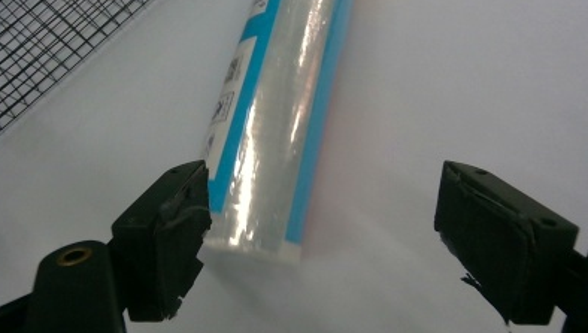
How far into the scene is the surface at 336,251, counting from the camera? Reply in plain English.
The distance between the lens and the surface at 336,251 is 17.4 cm.

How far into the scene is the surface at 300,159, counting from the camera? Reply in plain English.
The distance between the lens and the surface at 300,159 is 16.4 cm.

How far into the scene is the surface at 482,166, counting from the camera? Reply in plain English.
The distance between the lens and the surface at 482,166 is 17.7 cm.

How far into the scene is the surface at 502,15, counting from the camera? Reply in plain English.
The distance between the lens and the surface at 502,15 is 20.9 cm.

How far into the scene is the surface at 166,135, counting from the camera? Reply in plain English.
The distance between the lens and the surface at 166,135 is 21.6 cm.

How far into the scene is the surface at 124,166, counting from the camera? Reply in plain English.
The distance between the lens and the surface at 124,166 is 21.3 cm.

